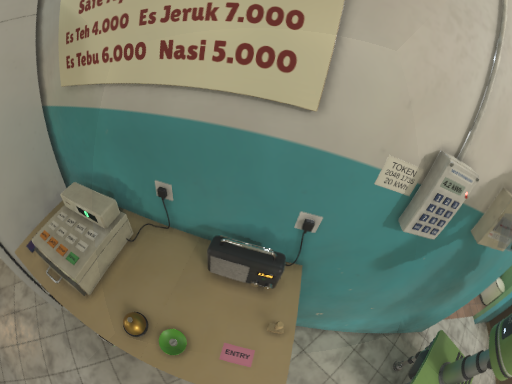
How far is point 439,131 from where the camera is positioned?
1.299 ft

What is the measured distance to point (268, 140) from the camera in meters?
0.542

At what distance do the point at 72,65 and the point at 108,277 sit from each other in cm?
82.2

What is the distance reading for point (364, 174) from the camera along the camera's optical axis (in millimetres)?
533

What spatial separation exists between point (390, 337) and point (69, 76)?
8.576ft

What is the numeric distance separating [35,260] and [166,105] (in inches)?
35.87

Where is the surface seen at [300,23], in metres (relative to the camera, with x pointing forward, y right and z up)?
(0.336, 0.095, 0.358)

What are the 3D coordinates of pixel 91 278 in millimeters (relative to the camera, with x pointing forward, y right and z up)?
(534, -584, -307)

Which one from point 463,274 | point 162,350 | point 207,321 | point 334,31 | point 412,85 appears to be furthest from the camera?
point 463,274

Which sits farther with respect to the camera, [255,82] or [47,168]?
[47,168]

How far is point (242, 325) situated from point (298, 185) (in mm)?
489

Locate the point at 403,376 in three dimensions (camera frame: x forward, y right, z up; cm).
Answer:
(89.5, 119.0, -148.8)

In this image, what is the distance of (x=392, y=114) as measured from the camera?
0.418m

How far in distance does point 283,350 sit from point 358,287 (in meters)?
0.528

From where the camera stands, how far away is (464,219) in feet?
1.684

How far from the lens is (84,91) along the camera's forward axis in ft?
1.788

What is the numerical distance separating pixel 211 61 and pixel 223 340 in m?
0.789

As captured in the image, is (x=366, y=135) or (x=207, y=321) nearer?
(x=366, y=135)

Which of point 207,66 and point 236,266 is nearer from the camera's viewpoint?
point 207,66

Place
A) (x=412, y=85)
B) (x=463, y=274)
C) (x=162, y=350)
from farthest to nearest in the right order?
(x=463, y=274) > (x=162, y=350) > (x=412, y=85)

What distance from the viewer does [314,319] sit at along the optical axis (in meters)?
1.173

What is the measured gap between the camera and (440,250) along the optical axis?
0.624 meters

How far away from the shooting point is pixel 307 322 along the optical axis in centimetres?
122.4
